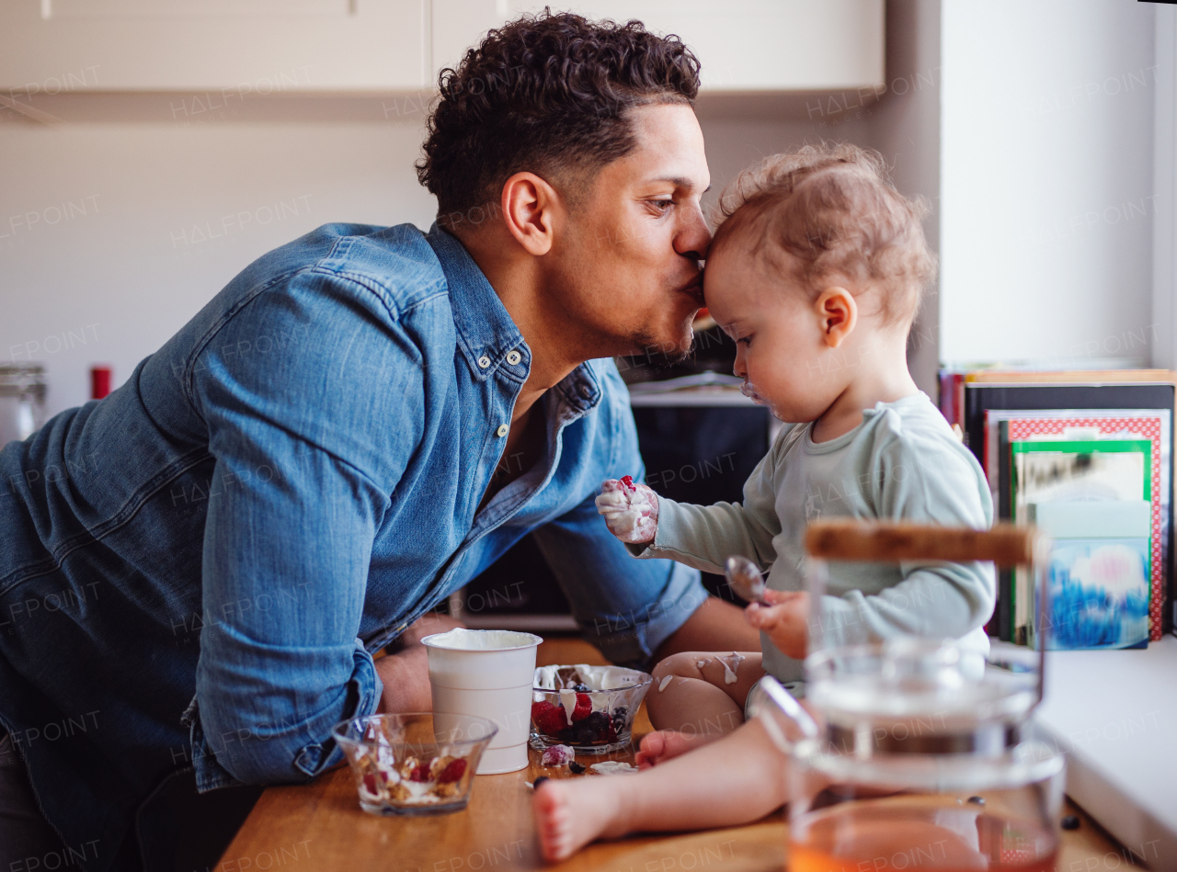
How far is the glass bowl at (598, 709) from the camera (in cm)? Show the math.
Opposite edges: (532, 688), (649, 687)
True span ≈ 10.0 cm
Span in the image = sqrt((649 - 532)^2 + (688 - 687)^2) = 117 px
Focal length ≈ 970 px
Distance = focal length * true span / span in the image = 970 * 10.0 / 117 = 82.9 cm
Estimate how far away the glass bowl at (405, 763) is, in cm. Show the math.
Opposite edges: (332, 734), (498, 728)
True span ≈ 12.0 cm
Span in the image = sqrt((498 - 332)^2 + (734 - 728)^2) = 166 px
Distance = focal length * true span / span in the image = 970 * 12.0 / 166 = 70.1 cm
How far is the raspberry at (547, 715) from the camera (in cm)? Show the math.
Opposite edges: (531, 717), (567, 717)
True span ≈ 3.1 cm
Span in the image = 567 - 531 = 36 px
Distance = focal length * true span / span in the image = 970 * 3.1 / 36 = 83.5 cm
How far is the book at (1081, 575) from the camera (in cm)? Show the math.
Opposite edges: (1088, 500), (1088, 649)
True span ≈ 18.1 cm
Span in the image = 649 - 500 = 149 px
Distance = focal length * true span / span in the image = 970 * 18.1 / 149 = 117.8 cm
